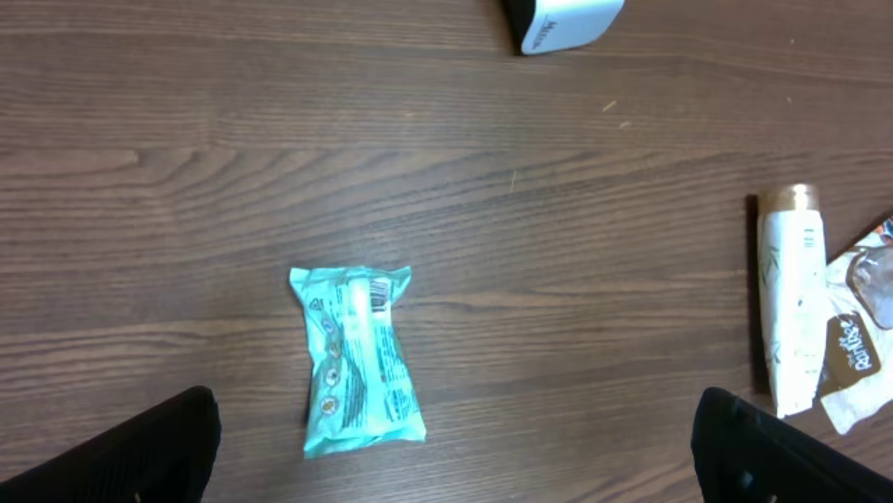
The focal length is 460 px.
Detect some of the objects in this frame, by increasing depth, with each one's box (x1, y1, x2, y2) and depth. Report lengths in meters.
teal plastic packet: [290, 267, 427, 458]; 0.306 m
white tube: [758, 184, 827, 418]; 0.415 m
white and brown packet: [819, 217, 893, 435]; 0.444 m

